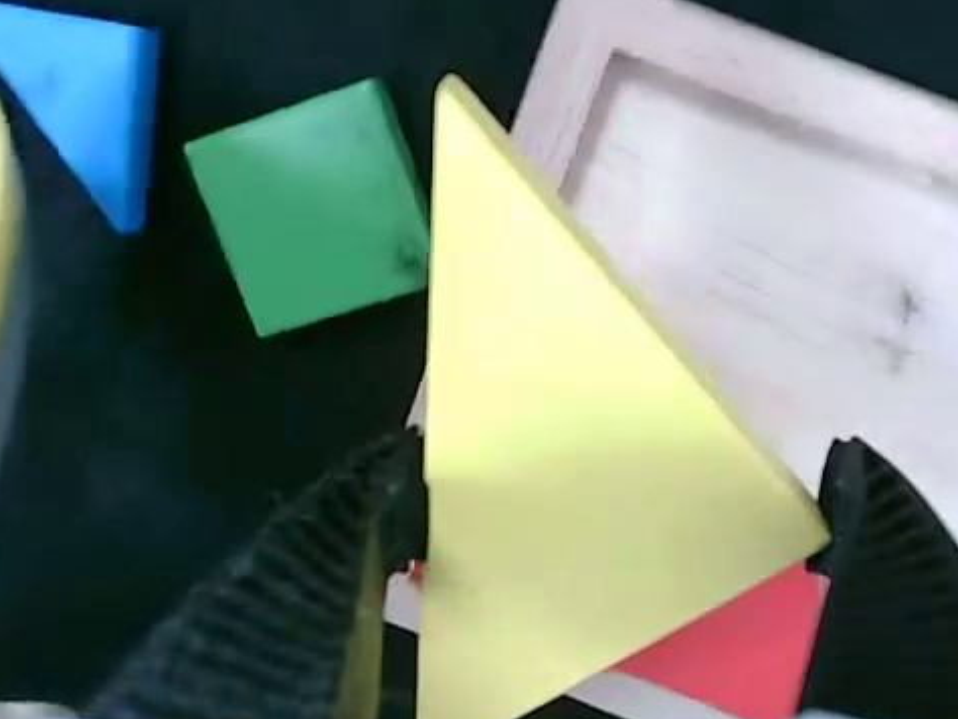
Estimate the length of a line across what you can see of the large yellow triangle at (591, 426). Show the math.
Actual size ≈ 4.1 cm
Endpoints: (425, 422), (748, 431)
Apparent size = sqrt((748 - 425)^2 + (431 - 422)^2) = 323 px
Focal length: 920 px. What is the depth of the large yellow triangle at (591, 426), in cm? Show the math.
Distance from the camera = focal length * actual size / apparent size = 920 * 4.1 / 323 = 11.7 cm
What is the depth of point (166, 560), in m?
0.182
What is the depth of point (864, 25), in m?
0.142
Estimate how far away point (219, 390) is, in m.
0.172
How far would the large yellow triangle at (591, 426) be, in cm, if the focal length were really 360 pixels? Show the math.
Distance from the camera = focal length * actual size / apparent size = 360 * 4.1 / 323 = 4.6 cm
